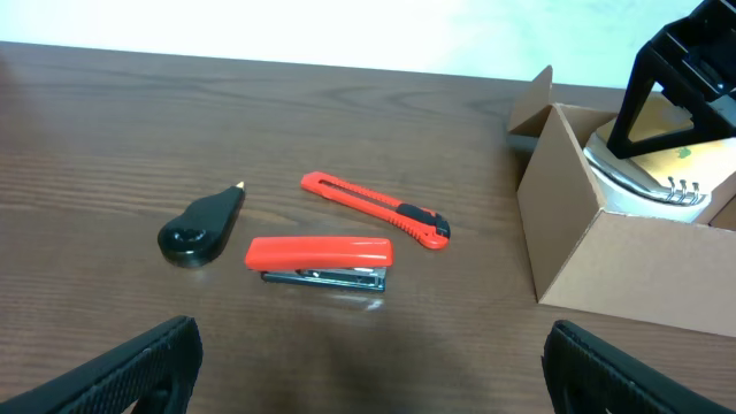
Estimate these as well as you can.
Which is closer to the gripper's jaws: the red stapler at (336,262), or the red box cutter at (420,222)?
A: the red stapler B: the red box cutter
A
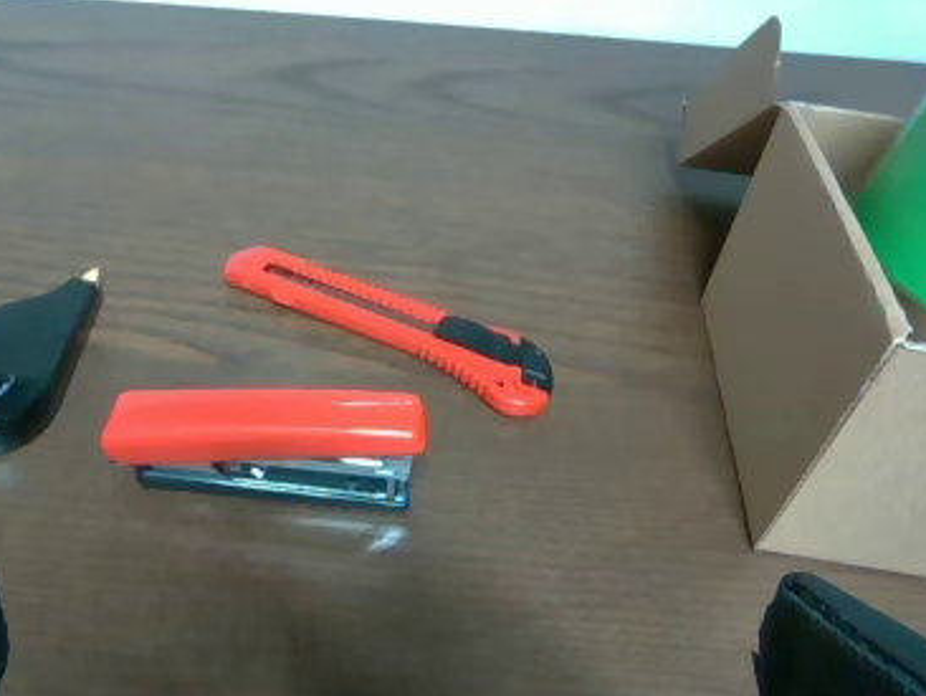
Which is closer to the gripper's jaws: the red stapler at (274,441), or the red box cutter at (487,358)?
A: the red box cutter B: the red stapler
B
